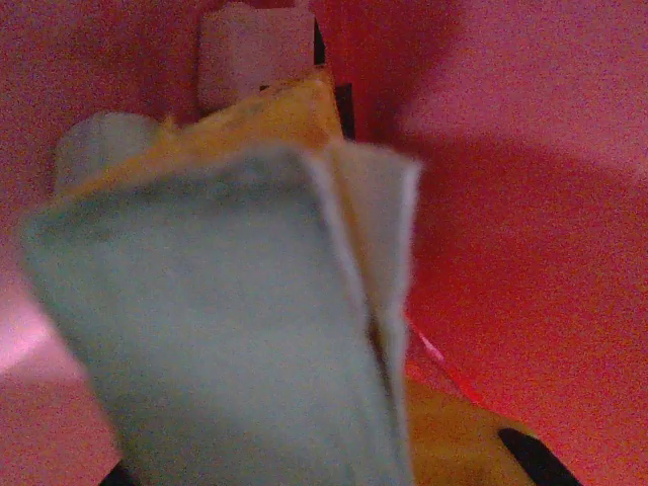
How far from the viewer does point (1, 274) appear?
173 millimetres

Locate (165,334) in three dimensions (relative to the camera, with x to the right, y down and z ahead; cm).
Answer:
(-2.0, 1.1, 4.9)

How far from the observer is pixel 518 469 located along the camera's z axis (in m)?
0.05

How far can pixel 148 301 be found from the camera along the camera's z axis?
50 millimetres

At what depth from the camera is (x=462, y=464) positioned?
0.06 metres

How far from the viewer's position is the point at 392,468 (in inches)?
2.19

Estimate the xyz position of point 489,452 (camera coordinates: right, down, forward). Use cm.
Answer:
(2.4, 3.0, 5.7)

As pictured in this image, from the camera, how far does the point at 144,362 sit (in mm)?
49

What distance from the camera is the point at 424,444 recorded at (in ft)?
0.20

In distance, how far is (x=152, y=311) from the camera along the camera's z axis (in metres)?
0.05

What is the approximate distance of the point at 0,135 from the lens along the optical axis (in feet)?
0.56

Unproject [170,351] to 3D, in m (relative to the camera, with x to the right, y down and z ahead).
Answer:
(-0.019, 0.013, 0.048)
